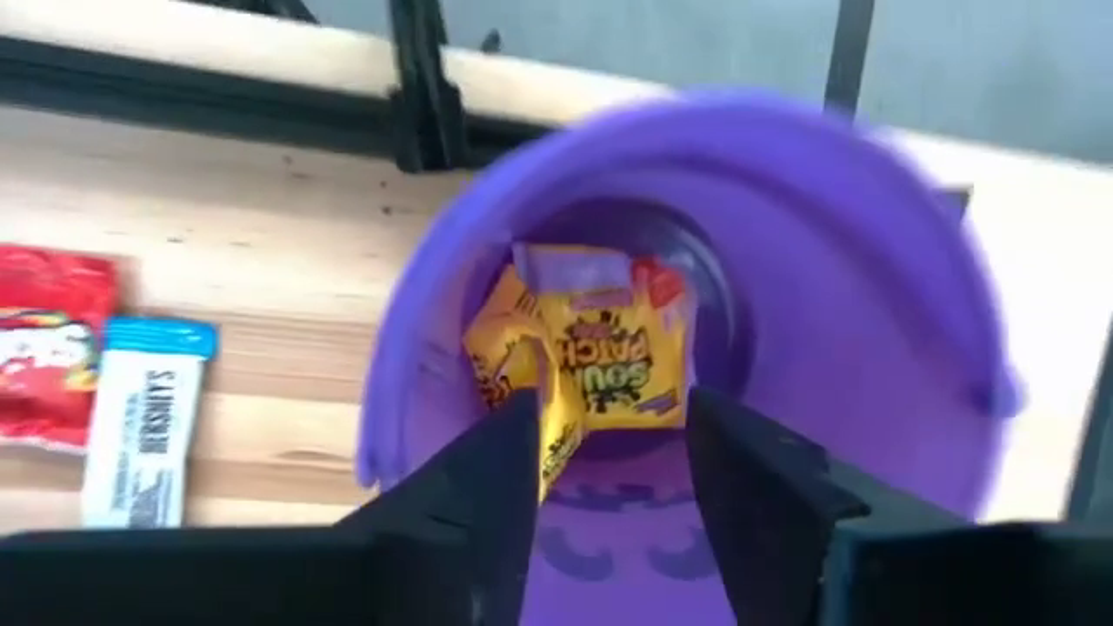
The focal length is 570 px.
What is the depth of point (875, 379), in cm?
16.6
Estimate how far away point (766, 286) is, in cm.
21.0
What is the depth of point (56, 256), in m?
0.199
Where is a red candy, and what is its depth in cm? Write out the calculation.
Location: (59, 286)
Edges: (59, 253), (59, 447)
Span in the image = 447 - 253 = 194 px
Real span: about 7.1 cm
Distance from the camera = focal length * real span / span in the image = 570 * 7.1 / 194 = 20.9 cm
